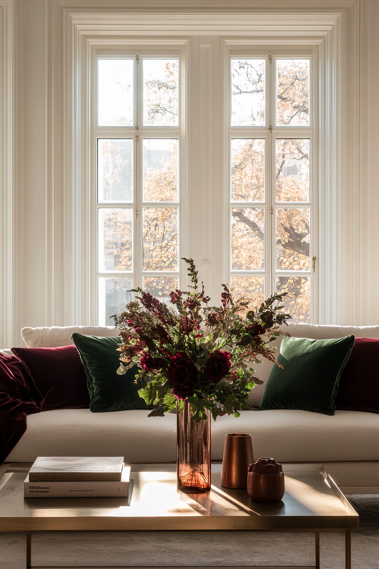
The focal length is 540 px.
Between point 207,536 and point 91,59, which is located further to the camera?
point 91,59

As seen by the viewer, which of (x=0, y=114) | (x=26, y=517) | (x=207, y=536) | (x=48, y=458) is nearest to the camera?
(x=26, y=517)

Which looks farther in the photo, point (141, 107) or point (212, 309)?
point (141, 107)

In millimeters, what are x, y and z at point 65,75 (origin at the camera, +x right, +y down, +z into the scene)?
(-852, -1440, 3715)

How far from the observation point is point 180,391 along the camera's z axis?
5.02 ft

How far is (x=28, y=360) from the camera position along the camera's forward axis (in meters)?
2.75

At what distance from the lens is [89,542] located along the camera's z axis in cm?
219

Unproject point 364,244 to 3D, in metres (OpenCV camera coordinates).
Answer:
(1.20, -0.27, 3.70)

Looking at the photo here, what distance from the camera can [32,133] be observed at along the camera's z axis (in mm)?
3695

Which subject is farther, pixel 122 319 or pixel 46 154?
pixel 46 154

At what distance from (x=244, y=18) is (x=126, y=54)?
0.87 m

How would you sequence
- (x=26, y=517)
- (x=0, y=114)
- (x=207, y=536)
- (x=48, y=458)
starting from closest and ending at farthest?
(x=26, y=517), (x=48, y=458), (x=207, y=536), (x=0, y=114)

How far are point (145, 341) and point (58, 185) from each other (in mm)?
2427

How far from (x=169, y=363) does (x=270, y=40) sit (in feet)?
10.1

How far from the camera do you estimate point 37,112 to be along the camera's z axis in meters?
3.70

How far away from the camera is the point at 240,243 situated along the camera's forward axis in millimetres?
3881

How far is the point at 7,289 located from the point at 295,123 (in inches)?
92.3

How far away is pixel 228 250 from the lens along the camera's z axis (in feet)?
12.7

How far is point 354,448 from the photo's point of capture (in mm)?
2332

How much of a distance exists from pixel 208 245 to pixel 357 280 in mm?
1055

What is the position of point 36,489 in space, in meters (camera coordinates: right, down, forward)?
(-0.45, 0.61, 1.60)

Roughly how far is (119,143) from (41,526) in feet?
9.77

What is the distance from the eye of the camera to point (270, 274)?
3873 millimetres
